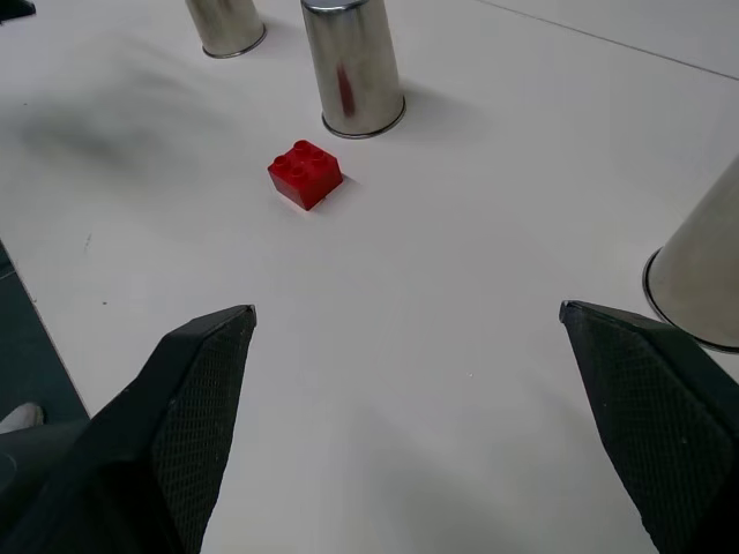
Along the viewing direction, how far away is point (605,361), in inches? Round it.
It's about 3 in away.
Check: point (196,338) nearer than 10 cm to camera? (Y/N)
Y
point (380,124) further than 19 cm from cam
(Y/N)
Y
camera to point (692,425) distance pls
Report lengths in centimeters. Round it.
6 cm or so.
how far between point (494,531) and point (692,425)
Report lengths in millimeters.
Estimated: 91 mm.
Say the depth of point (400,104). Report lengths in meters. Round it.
It's about 0.30 m away.
